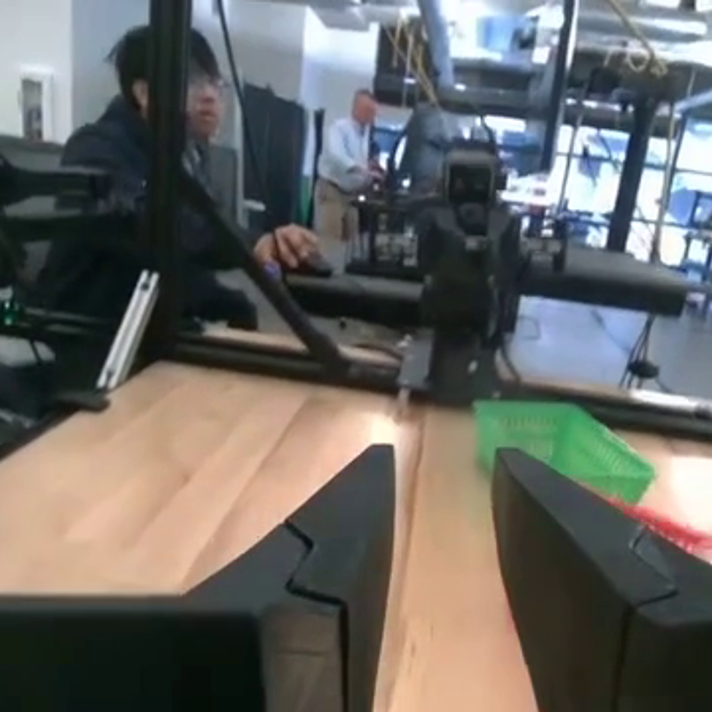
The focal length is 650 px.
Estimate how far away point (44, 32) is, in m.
4.304
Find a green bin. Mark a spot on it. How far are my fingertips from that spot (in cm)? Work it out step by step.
Where the fingertips would meet: at (459, 469), depth ~ 10.9 cm
Green bin: at (552, 432), depth ~ 64.6 cm
Ahead = object depth - fingertip depth = 64.6 - 10.9 = 53.7 cm
Right of the fingertips ~ 14.6 cm
Down from the fingertips ~ 5.4 cm
Straight-line distance = sqrt(ahead**2 + right**2 + down**2) = sqrt(53.7**2 + 14.6**2 + 5.4**2) = 55.9 cm
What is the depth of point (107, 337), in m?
0.786
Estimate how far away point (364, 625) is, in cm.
6.5
